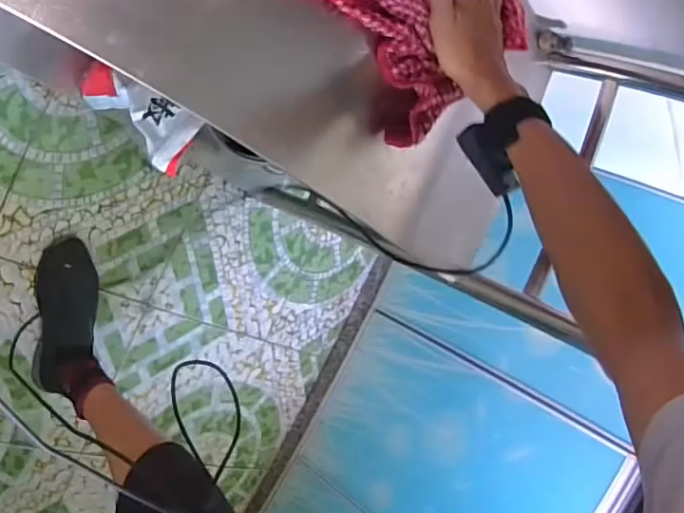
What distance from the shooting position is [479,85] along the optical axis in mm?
485

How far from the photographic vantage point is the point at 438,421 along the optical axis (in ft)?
3.553

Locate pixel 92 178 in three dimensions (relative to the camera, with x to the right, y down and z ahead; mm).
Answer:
(-360, -117, 788)

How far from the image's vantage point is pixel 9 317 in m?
0.751

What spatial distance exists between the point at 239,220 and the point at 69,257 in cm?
33.3

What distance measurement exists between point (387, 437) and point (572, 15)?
82.6 centimetres

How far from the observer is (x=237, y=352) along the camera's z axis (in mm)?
1119

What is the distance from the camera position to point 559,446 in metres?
0.970

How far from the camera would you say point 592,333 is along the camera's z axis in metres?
0.381

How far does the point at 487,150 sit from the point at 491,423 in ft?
2.308

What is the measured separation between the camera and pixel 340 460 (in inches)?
45.58

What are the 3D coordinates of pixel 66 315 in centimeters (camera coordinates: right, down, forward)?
(-39.3, 8.5, 76.6)

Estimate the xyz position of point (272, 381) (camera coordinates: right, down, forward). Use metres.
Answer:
(-0.146, 0.268, 1.231)

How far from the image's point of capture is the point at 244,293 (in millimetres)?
1087

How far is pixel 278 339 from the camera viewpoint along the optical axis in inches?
47.48
